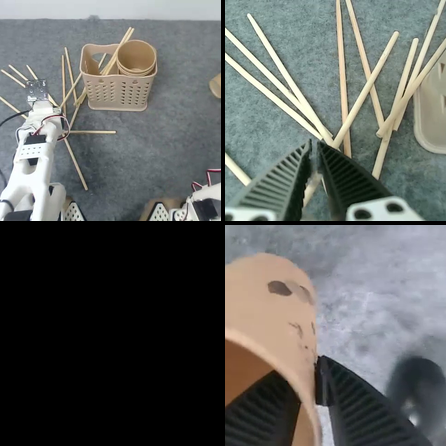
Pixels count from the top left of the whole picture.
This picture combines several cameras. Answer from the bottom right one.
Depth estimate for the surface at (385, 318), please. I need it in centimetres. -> That's 20.8 centimetres.
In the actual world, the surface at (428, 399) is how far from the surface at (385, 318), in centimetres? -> Straight line: 5.6 centimetres.
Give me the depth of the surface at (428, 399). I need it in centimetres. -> Roughly 19.1 centimetres from the viewpoint.
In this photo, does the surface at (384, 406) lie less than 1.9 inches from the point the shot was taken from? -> No.
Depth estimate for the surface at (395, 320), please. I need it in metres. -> 0.209 metres from the camera.
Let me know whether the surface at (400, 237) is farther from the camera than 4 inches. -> Yes.
